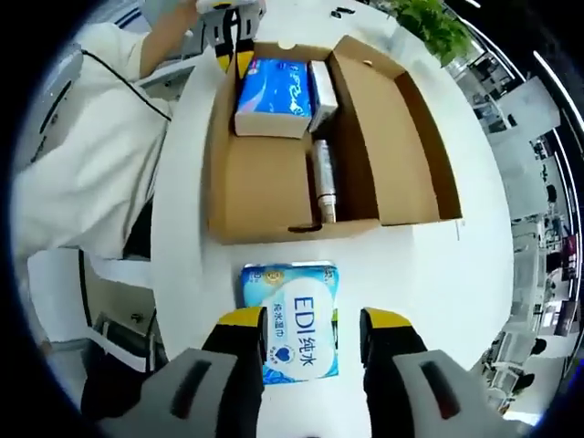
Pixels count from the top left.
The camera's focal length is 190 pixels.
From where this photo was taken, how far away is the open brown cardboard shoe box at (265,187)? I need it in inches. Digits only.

9.5

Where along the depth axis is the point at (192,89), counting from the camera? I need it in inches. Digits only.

9.7

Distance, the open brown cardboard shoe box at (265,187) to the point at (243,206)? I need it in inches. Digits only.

1.5

